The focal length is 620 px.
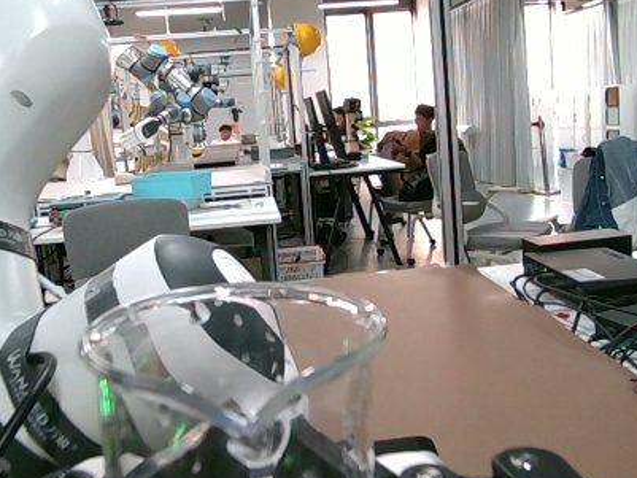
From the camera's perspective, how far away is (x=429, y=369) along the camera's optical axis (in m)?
0.90

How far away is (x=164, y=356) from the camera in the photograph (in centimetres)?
11.5

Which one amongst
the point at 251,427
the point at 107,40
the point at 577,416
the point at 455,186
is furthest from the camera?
the point at 455,186

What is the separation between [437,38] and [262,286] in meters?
1.31

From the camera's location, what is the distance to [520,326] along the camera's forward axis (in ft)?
3.38

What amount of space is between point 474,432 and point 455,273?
66.7cm

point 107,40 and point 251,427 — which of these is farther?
point 107,40

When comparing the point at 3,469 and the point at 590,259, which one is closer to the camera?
the point at 3,469

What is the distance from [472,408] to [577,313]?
357mm

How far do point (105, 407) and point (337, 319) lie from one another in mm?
47

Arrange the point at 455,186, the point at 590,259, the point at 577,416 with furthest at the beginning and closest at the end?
the point at 455,186 > the point at 590,259 > the point at 577,416

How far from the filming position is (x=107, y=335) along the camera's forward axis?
4.50 inches

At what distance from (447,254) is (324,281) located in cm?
28.7

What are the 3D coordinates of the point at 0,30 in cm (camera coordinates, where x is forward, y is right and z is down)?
(39.0, -21.0, -13.7)

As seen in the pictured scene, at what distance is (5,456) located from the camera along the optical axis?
0.32 m

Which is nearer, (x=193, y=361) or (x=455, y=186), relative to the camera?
(x=193, y=361)

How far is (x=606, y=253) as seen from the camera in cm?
128.0

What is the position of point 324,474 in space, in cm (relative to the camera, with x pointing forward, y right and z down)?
(10.4, 0.1, 3.9)

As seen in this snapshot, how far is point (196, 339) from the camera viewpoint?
0.12 meters

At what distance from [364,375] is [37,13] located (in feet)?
1.28

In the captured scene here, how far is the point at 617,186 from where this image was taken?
8.233ft

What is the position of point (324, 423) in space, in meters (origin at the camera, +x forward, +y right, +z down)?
(0.105, 0.001, 0.031)

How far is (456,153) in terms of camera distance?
1.38m
